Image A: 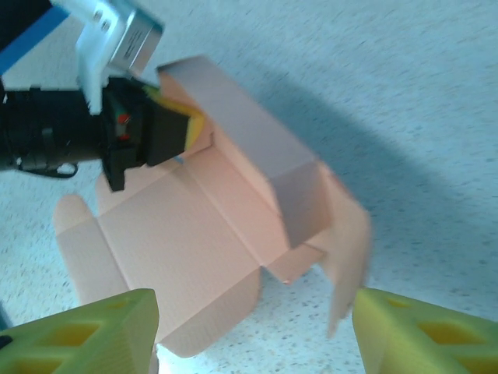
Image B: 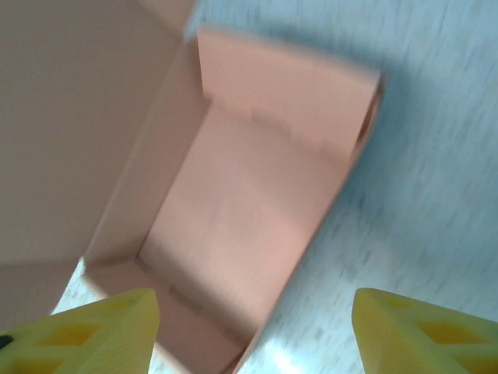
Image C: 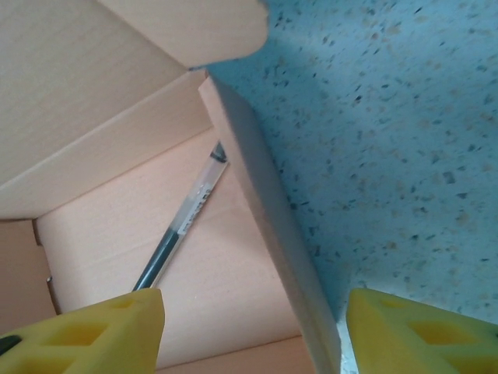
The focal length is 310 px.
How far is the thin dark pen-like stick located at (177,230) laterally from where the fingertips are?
Left: 3.7 cm

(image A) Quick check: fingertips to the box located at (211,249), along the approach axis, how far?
14.2 cm

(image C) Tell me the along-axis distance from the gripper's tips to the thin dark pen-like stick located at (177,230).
5.6 cm

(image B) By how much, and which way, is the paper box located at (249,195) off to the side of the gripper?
Left: 0.2 cm

